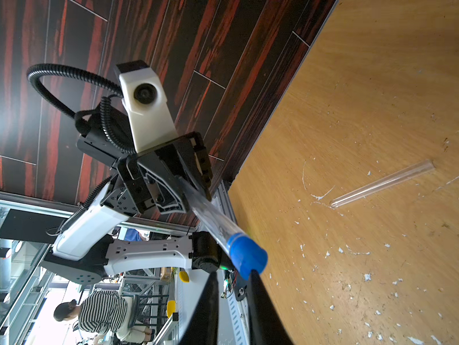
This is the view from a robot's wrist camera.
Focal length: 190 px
Input: Sweeping your eyes across from the right edge, would the bare tube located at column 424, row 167 be seen after or before the midpoint?
Output: Before
Input: If you stood opposite the camera facing the lens, which side is the bare tube on, left or right?
Output: Left
Input: If the blue stopper and the bare tube were towed in a line straight toward the camera, would the blue stopper be in front?
Output: Yes
Input: Does `assert z(the blue stopper) <= z(the bare tube)` pass, with z the distance along the camera's optical axis?
Output: Yes
Input: A horizontal line sweeps down the photo from the top edge. Which of the bare tube or the blue stopper does it touch first?
Output: The bare tube
